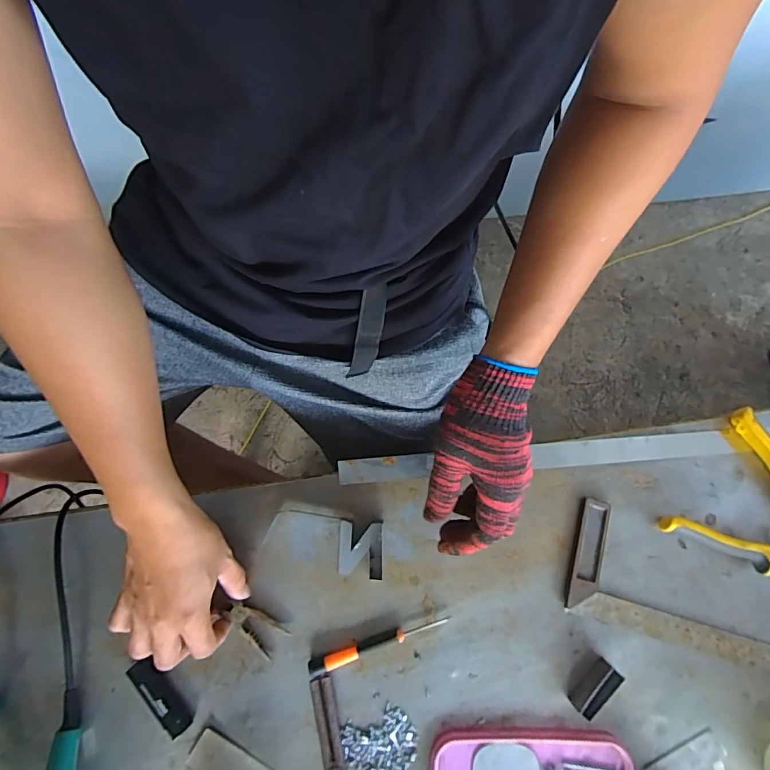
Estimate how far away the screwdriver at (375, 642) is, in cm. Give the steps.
Edge pixels: (308, 670), (448, 616)
Actual size across the line of sight ~ 14.8 cm
Apparent size = sqrt((448 - 308)**2 + (670 - 616)**2) = 150 px
Focal length ~ 450 px
Depth = focal length * actual size / apparent size = 450 * 14.8 / 150 = 44.4 cm
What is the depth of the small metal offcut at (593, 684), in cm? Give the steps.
Edge pixels: (612, 666), (575, 709)
Actual size across the line of sight ~ 5.4 cm
Apparent size = sqrt((612 - 575)**2 + (709 - 666)**2) = 57 px
Depth = focal length * actual size / apparent size = 450 * 5.4 / 57 = 42.6 cm
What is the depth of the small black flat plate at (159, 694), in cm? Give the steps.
Edge pixels: (135, 661), (184, 731)
Actual size across the line of sight ~ 8.2 cm
Apparent size = sqrt((184 - 135)**2 + (731 - 661)**2) = 85 px
Depth = focal length * actual size / apparent size = 450 * 8.2 / 85 = 43.4 cm
